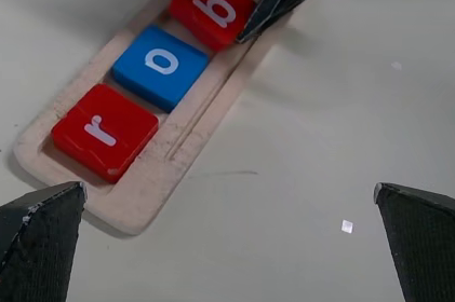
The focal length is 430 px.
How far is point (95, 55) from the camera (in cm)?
18.1
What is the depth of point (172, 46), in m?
0.186
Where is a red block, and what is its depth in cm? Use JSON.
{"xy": [107, 129], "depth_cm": 16.3}
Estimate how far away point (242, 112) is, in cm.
18.4
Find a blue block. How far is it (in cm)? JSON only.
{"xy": [160, 67], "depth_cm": 18.0}
